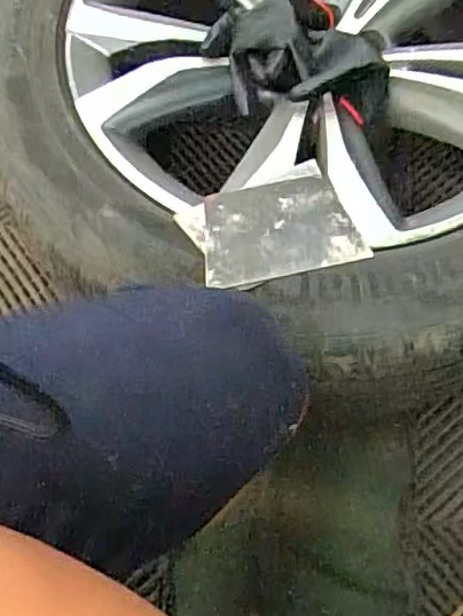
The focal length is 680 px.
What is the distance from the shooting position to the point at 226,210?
2.013 feet

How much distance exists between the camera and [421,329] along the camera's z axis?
1.864 feet

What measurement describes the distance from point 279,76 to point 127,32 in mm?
165

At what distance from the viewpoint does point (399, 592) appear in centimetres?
69.6

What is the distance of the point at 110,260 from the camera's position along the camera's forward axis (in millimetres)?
595

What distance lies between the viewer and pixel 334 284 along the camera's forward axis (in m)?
0.576

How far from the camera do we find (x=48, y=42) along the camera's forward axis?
70.1cm

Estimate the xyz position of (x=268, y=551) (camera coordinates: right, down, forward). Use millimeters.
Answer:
(41, 258, 718)

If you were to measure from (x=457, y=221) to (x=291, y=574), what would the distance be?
400 millimetres

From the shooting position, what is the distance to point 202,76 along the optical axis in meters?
0.707

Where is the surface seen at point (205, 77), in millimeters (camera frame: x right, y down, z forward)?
(-26, -242, 708)

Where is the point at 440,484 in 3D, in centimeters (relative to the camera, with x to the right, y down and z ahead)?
(23.2, 19.5, 73.8)

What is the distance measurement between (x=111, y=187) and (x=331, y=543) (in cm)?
43.3

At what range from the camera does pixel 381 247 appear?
597 mm

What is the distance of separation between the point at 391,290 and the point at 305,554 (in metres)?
0.318

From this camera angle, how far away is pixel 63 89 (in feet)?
2.227
